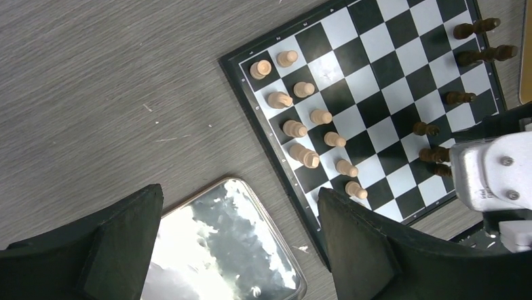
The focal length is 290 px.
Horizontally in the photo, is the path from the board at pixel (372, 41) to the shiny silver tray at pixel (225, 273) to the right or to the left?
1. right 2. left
2
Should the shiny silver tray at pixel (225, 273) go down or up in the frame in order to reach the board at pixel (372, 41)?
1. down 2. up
2
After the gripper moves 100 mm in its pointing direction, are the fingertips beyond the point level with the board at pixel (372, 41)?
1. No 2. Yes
1
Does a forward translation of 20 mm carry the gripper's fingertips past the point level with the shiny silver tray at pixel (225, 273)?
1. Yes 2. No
2
